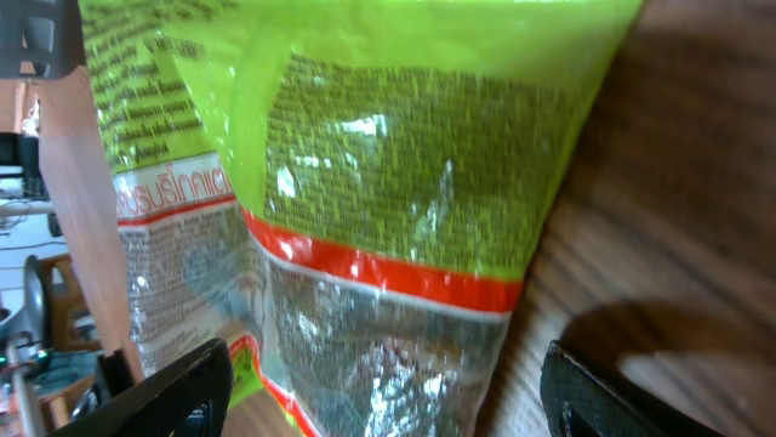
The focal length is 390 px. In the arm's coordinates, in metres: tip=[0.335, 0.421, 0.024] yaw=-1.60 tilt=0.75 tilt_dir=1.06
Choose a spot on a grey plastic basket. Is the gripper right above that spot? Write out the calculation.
Grey plastic basket: at (39, 22)
Where the gripper would land: (391, 356)
Offset right in the picture ≈ -0.247 m
Offset up in the picture ≈ 0.131 m
Picture right, in the arm's axes = (cos(yaw), sin(yaw)) = (cos(-1.60), sin(-1.60)) = (-0.029, -1.000)
Picture up, in the arm's axes = (-sin(yaw), cos(yaw)) = (1.000, -0.029)
Move = offset right × picture right + offset up × picture up = -0.247 × (-0.029, -1.000) + 0.131 × (1.000, -0.029) = (0.138, 0.243) m
Target = tip + move = (0.335, 0.421) + (0.138, 0.243) = (0.473, 0.664) m
Length of the move = √(0.138² + 0.243²) = 0.279 m
Lined up (within 0.02 m)? 0.279 ≥ 0.02, so no
